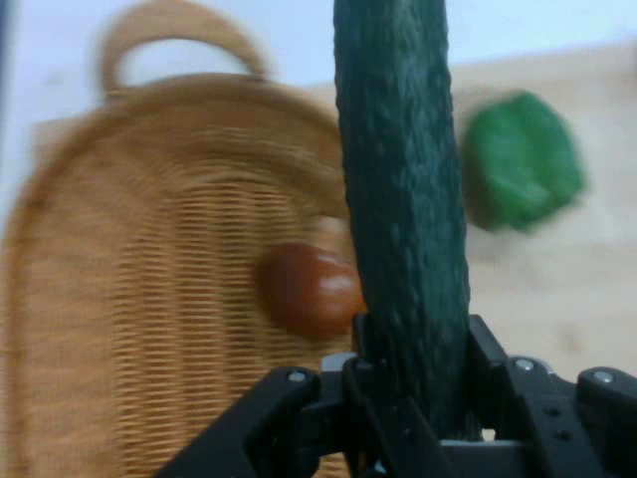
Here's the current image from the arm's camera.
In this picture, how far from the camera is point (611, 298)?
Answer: 40.5 cm.
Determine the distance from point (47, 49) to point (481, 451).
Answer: 46.9 cm.
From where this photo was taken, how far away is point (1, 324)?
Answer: 38.2 cm.
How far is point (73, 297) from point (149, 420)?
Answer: 9.7 cm.
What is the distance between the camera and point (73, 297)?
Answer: 40.7 cm.
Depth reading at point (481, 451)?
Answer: 10.8 cm.
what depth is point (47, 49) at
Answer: 46.8 cm.
